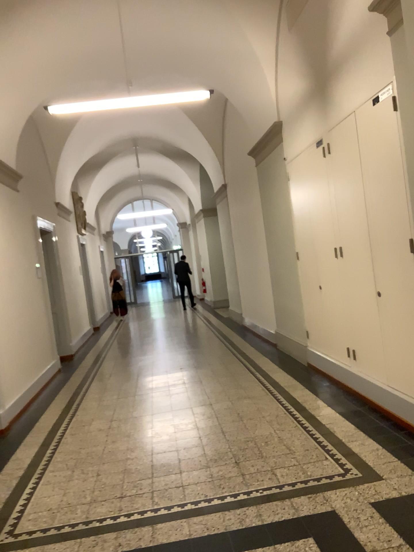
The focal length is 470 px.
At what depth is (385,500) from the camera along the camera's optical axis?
8.52 feet

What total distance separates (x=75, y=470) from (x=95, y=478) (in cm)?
26

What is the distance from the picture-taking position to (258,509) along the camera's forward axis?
8.73ft

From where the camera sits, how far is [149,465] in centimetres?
342

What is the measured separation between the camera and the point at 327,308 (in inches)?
193

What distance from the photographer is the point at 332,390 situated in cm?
460

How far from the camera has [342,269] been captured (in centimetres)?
440

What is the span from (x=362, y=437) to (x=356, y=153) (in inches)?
87.5

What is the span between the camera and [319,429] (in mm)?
3689

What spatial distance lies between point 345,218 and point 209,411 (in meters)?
2.21

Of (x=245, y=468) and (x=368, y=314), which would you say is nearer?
(x=245, y=468)

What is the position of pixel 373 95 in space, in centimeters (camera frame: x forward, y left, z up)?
(338, -120, 130)

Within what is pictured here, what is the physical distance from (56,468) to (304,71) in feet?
13.8

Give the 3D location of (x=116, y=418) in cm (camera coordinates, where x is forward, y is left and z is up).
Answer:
(459, 90, -142)

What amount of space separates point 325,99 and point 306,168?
86 cm

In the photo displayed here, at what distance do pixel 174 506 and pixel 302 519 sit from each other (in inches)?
30.5

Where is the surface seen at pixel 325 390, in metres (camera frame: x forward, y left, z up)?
(4.62, -1.17, -1.15)

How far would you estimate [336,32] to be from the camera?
12.7 feet

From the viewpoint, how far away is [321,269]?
495 cm
